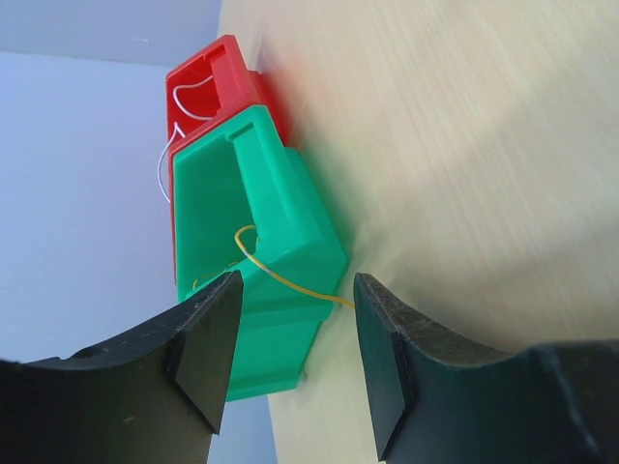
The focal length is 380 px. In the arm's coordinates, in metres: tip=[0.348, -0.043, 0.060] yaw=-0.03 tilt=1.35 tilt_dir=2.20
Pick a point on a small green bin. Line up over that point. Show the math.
Small green bin: at (237, 159)
Where the gripper would land: (383, 274)
Offset right in the picture ~ -0.074 m
Offset up in the picture ~ 0.060 m
Picture right, in the arm's axes = (cos(yaw), sin(yaw)) = (cos(-0.03), sin(-0.03)) = (1.000, -0.030)
Picture up, in the arm's axes = (-sin(yaw), cos(yaw)) = (0.030, 1.000)
Move = offset right * picture right + offset up * picture up = -0.074 * (1.000, -0.030) + 0.060 * (0.030, 1.000) = (-0.072, 0.062) m
Target = tip + move = (0.348, -0.043) + (-0.072, 0.062) = (0.276, 0.019) m
Length of the move = sqrt((-0.072)**2 + 0.062**2) = 0.095 m
Lined up already (within 0.02 m)? 0.095 >= 0.02, so no
